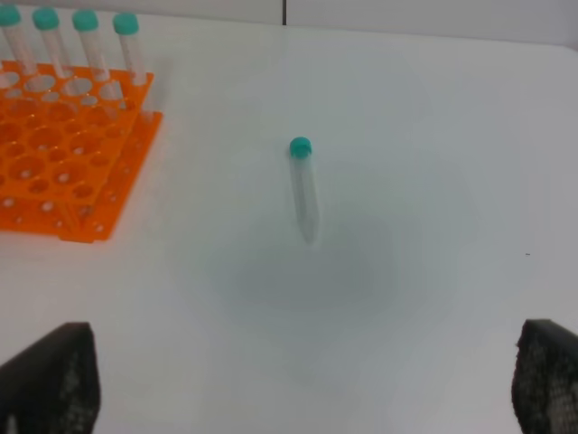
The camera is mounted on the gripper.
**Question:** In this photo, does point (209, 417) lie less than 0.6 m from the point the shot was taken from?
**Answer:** yes

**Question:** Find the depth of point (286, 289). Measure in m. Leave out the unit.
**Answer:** 0.402

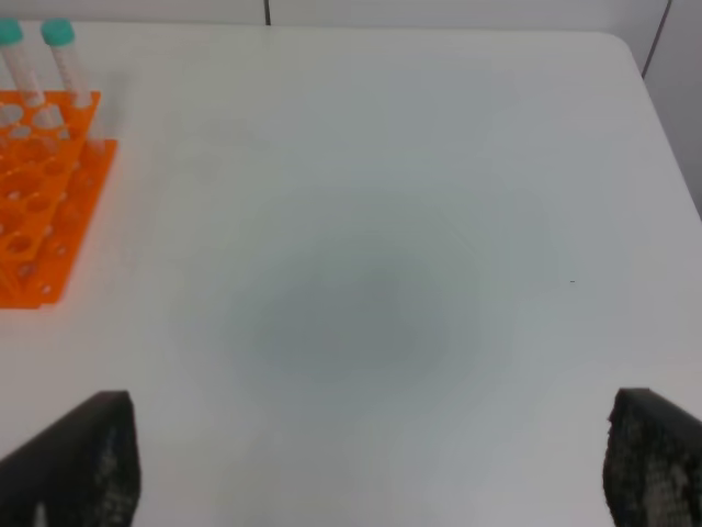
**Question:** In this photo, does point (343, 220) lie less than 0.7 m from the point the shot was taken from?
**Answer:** yes

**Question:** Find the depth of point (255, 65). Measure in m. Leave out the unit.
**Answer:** 0.612

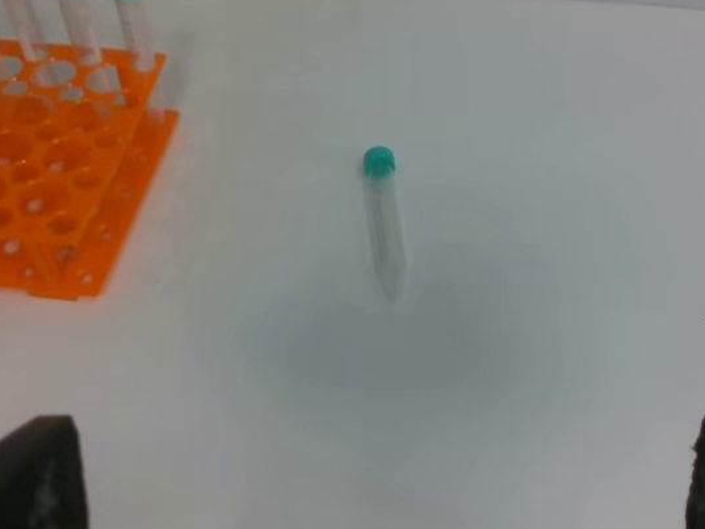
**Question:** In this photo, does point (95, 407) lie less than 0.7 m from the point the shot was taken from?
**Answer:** yes

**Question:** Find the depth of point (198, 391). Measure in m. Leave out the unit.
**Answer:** 0.393

